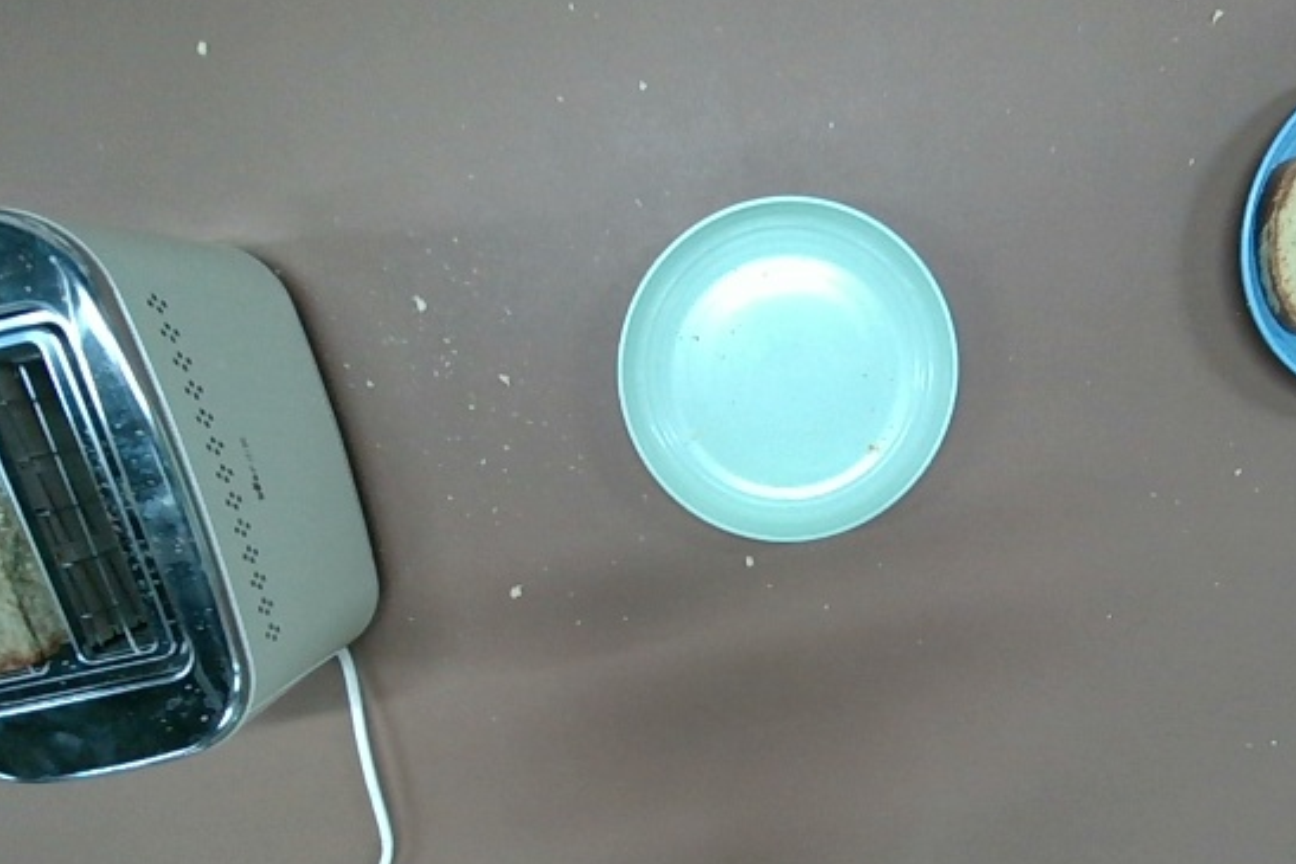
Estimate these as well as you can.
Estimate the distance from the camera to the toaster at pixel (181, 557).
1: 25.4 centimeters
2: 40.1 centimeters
2
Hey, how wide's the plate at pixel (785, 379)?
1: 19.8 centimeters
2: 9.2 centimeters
1
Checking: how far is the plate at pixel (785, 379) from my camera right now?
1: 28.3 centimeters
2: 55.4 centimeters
2
